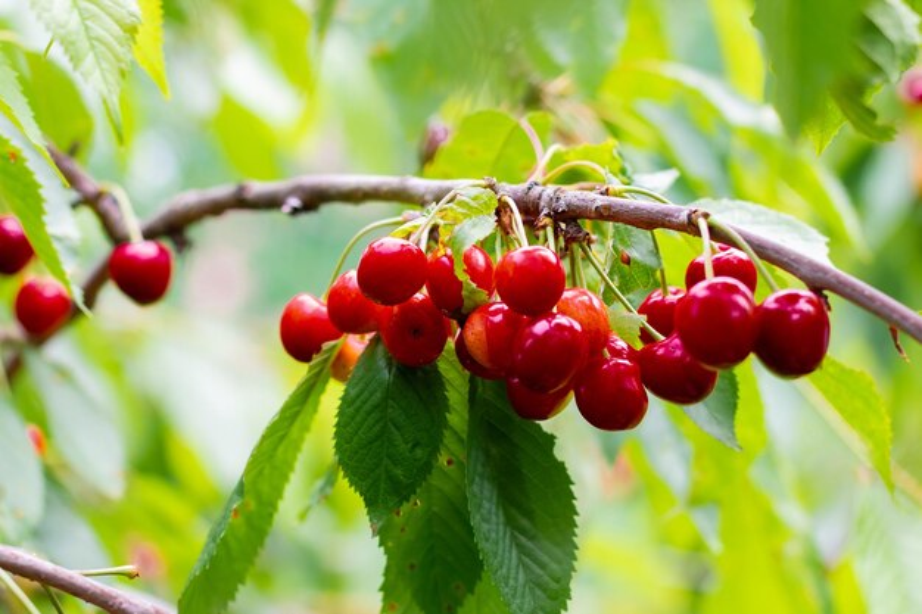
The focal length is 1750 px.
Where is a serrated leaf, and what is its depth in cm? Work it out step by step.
Location: (389, 429)
Endpoints: (380, 520), (383, 345)
Span in pixels = sqrt((383 - 380)^2 + (520 - 345)^2) = 175 px
Physical span: about 4.5 cm
Distance from the camera = focal length * physical span / span in pixels = 1750 * 4.5 / 175 = 45.0 cm
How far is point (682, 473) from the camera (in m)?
0.625
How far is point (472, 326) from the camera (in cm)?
43.5
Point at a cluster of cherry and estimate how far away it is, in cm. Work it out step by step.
Location: (558, 330)
Endpoints: (284, 308), (824, 348)
Span in pixels = sqrt((824 - 284)^2 + (348 - 308)^2) = 541 px
Physical span: about 13.2 cm
Distance from the camera = focal length * physical span / span in pixels = 1750 * 13.2 / 541 = 42.7 cm
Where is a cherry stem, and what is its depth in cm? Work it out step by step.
Location: (617, 292)
Endpoints: (579, 245), (659, 340)
Span in pixels = sqrt((659 - 579)^2 + (340 - 245)^2) = 124 px
Physical span: about 3.2 cm
Distance from the camera = focal length * physical span / span in pixels = 1750 * 3.2 / 124 = 45.2 cm
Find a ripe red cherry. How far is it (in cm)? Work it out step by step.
Location: (718, 321)
Endpoints: (718, 277), (718, 367)
Span in pixels = 367 - 277 = 90 px
Physical span: about 2.0 cm
Distance from the camera = focal length * physical span / span in pixels = 1750 * 2.0 / 90 = 38.9 cm
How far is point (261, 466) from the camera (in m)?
0.485
